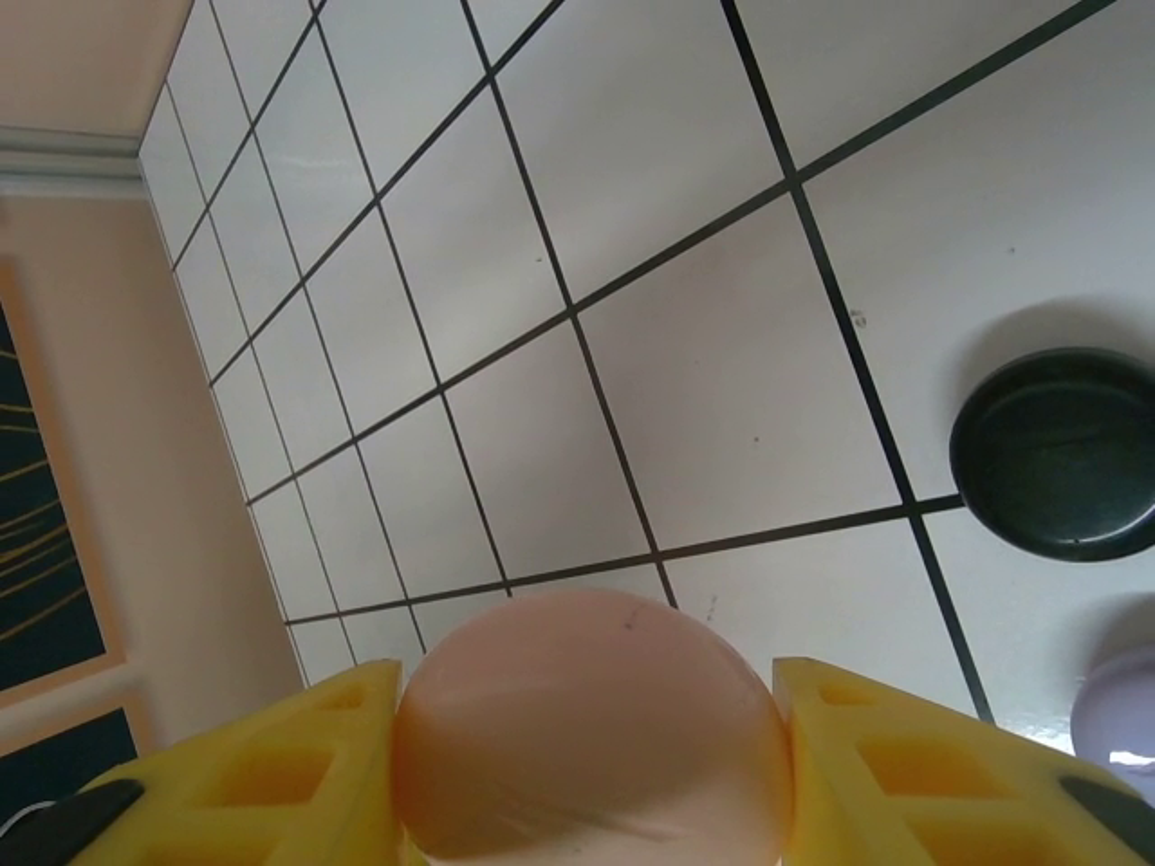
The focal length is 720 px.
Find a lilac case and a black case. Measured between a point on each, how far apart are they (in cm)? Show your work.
Lilac case: at (1123, 709), depth ≈ 15.8 cm
Black case: at (1060, 453), depth ≈ 15.7 cm
Difference across the image ≈ 6.0 cm
Depth difference = 15.8 - 15.7 = 0.1 cm
Total distance = √(difference across the image² + depth difference²) = √(6.0² + 0.1²) = 6.0 cm
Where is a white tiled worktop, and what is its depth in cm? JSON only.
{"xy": [632, 217], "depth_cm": 24.7}
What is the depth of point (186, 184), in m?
0.52
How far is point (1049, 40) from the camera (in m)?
0.16
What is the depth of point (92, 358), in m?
0.58
